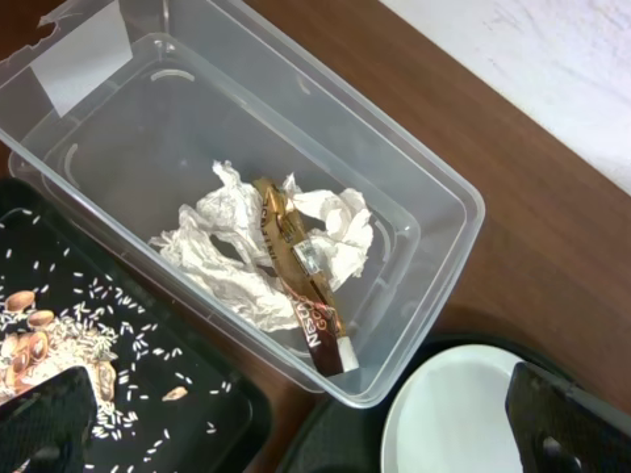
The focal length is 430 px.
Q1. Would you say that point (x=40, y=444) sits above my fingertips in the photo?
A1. No.

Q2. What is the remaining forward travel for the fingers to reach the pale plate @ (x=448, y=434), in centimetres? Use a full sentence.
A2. The forward distance from the fingertips along the gripper's pointing direction to the pale plate @ (x=448, y=434) is 18.6 cm.

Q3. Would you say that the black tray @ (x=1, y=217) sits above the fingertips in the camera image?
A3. Yes.

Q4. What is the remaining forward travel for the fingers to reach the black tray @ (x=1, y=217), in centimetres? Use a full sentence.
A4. The forward distance from the fingertips along the gripper's pointing direction to the black tray @ (x=1, y=217) is 23.0 cm.

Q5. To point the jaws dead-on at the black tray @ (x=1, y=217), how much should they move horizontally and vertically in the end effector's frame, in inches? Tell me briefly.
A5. The gripper should go 9.2 in left and 2.3 in down.

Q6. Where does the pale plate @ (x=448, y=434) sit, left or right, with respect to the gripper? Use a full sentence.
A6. The side of the gripper that the pale plate @ (x=448, y=434) is on is the right.

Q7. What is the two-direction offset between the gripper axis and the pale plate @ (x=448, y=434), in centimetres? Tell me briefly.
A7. You'd move 12.6 cm right and 24.4 cm down.

